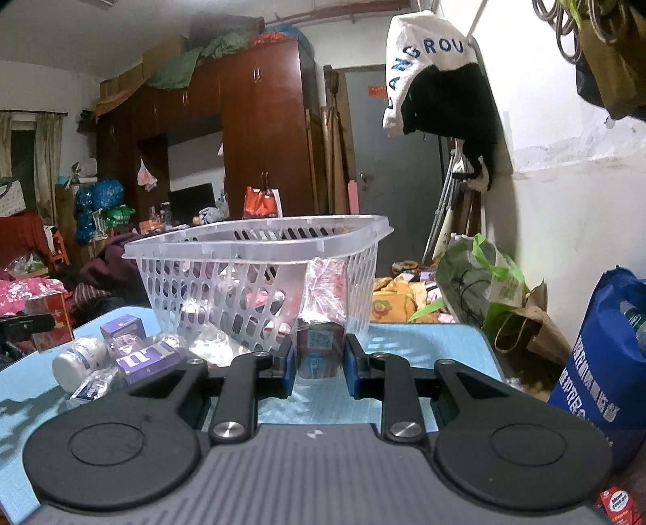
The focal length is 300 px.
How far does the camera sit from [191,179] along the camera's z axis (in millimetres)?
3091

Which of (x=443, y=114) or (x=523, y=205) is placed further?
(x=443, y=114)

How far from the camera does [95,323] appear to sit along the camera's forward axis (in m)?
0.41

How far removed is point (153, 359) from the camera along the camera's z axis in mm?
227

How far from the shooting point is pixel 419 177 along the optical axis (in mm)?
2473

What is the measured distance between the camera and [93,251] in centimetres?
253.6

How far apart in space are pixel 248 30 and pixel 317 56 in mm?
774

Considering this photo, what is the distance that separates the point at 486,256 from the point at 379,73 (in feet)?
7.93

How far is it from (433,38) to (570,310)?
1189 mm

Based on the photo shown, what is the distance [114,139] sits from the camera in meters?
2.71

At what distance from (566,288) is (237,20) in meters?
3.39

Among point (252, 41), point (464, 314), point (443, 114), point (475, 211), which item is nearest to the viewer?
point (464, 314)

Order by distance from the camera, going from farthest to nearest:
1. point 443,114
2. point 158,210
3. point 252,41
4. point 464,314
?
point 158,210 → point 252,41 → point 443,114 → point 464,314

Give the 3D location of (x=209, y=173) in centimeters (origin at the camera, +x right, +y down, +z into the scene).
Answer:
(-119.9, -104.9, 301.2)

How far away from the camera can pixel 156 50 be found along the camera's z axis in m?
2.32

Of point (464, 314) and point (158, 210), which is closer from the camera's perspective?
point (464, 314)

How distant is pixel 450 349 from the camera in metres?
0.28

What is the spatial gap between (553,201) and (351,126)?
84.76 inches

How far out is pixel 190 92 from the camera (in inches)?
93.36

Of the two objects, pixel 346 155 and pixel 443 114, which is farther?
pixel 346 155

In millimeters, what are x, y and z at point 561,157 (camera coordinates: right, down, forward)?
(638, -296, 563)

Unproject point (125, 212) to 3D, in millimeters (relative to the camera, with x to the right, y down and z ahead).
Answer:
(-2085, -613, 2701)

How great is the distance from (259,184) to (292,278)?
2.40 meters
